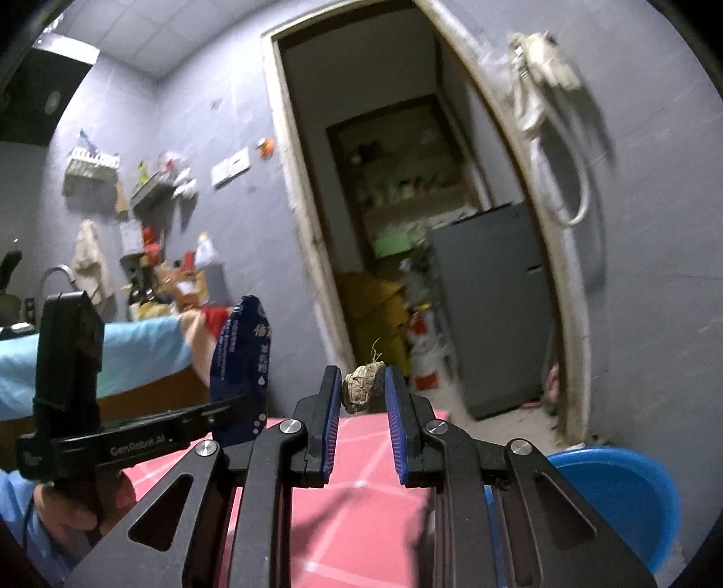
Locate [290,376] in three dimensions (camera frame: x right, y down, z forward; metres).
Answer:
(-0.215, 0.238, 0.838)

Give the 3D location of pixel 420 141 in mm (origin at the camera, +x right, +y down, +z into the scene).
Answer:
(476, -1222, 1833)

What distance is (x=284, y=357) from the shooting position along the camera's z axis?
2.744ft

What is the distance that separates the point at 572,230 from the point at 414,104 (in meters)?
1.83

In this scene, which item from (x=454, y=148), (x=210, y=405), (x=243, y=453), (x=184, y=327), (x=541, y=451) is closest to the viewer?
(x=243, y=453)

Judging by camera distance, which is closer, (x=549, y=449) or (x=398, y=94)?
(x=549, y=449)

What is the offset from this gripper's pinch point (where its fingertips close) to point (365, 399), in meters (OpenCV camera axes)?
(0.002, 0.007, -0.012)

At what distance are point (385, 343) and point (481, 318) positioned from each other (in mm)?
771

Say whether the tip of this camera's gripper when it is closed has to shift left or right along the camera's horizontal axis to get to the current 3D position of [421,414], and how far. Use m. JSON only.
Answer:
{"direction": "right", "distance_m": 0.019}

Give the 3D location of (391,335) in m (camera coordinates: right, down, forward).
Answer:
(0.200, 0.206, 1.673)

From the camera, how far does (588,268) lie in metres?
0.57

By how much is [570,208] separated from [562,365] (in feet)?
1.57

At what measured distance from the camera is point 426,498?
206 millimetres

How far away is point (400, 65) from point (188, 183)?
5.312 feet

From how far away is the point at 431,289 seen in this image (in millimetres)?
1625

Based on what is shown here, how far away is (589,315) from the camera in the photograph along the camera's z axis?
0.58 meters

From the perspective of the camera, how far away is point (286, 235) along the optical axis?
80.1 cm

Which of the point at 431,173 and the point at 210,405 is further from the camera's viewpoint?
the point at 431,173

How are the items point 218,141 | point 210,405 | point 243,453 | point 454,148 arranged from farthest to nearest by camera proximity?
1. point 454,148
2. point 218,141
3. point 210,405
4. point 243,453

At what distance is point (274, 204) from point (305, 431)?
2.757 ft

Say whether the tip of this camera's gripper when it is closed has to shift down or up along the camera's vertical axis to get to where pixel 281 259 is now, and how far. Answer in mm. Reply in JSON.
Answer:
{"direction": "up", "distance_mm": 162}

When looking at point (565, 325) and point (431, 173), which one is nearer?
point (565, 325)

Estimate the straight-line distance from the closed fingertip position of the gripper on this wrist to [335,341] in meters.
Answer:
0.68

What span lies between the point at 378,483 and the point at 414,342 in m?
1.44

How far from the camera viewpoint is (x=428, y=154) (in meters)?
1.83

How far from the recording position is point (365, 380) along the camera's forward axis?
0.395 feet

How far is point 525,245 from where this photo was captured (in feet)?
3.14
